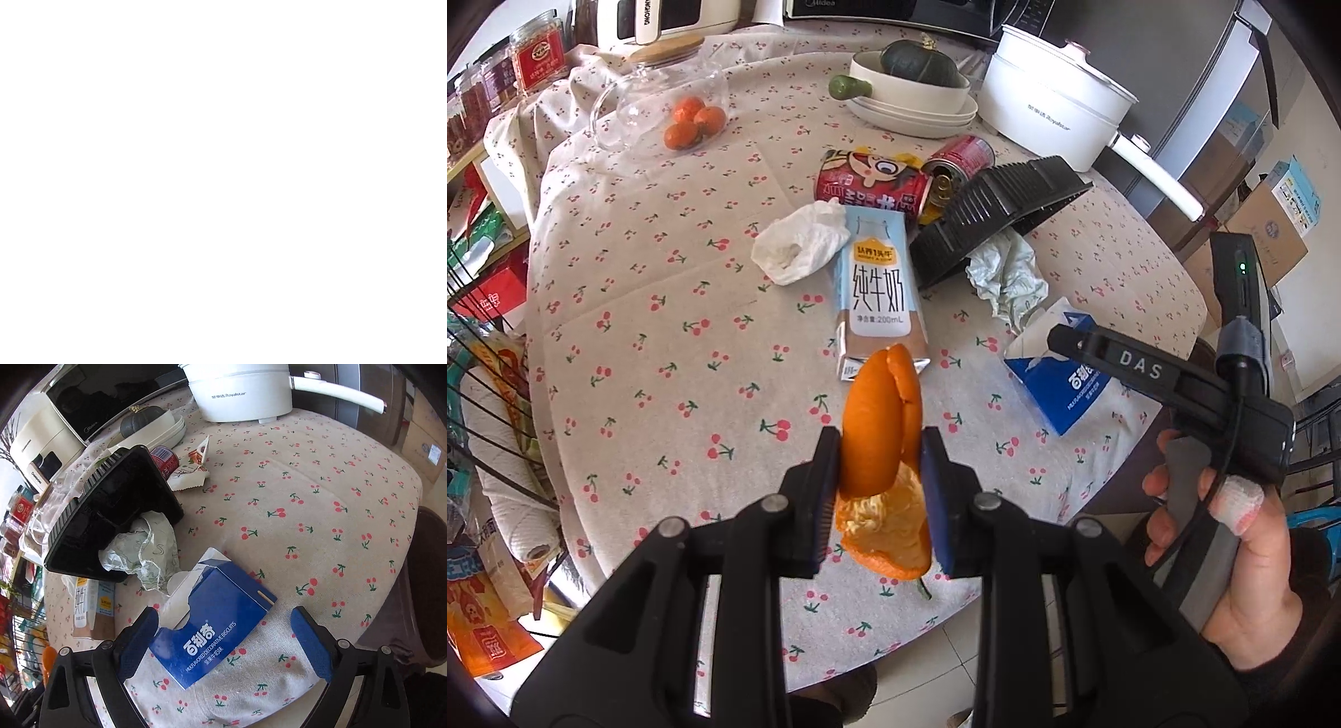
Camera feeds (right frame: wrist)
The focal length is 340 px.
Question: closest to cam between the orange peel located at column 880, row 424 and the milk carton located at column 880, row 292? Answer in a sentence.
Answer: Pretty sure it's the orange peel.

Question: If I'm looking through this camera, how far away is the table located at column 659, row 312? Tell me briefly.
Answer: Looks like 201 mm.

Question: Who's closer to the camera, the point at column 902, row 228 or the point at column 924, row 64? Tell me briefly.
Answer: Looks like the point at column 902, row 228.

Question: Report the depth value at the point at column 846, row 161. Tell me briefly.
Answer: Roughly 235 mm from the viewpoint.

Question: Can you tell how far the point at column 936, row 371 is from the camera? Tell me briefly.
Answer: 221 mm, roughly.

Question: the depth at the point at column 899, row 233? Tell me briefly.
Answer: Maybe 221 mm.

